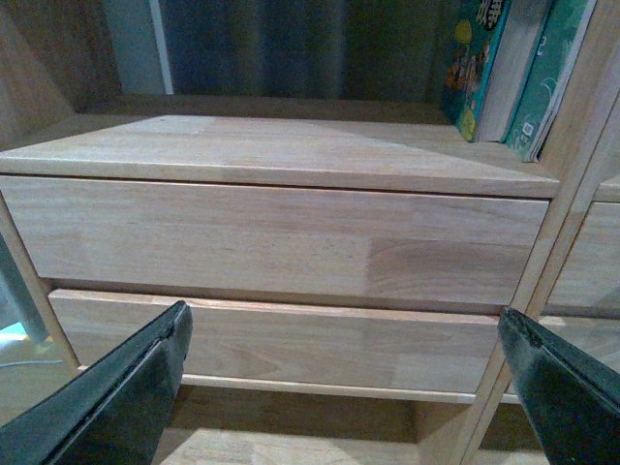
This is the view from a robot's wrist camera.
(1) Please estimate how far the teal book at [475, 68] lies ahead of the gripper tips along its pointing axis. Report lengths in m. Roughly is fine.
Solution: 0.40 m or so.
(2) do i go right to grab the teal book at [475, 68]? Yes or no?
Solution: Yes
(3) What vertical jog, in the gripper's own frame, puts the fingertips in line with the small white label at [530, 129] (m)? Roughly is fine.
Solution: Go 0.03 m down.
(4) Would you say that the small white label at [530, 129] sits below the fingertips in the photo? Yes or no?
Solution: No.
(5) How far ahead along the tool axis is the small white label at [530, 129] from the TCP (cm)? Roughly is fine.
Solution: About 32 cm.
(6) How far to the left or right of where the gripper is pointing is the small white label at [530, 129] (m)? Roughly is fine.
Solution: 0.22 m right, approximately.
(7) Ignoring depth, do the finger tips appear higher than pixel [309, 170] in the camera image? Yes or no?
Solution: No.
